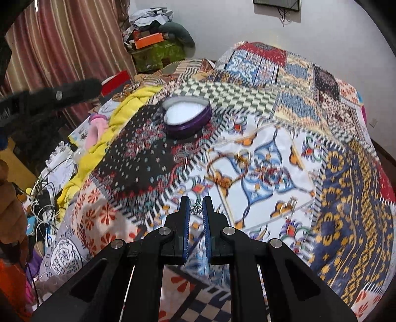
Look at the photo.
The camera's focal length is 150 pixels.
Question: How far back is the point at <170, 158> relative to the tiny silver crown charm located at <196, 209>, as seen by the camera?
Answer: 2.2 inches

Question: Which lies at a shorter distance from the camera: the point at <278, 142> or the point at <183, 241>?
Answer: the point at <183, 241>

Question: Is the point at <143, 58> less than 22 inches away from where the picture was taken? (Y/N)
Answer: N

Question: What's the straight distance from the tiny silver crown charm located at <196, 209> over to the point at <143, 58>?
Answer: 67.1 inches

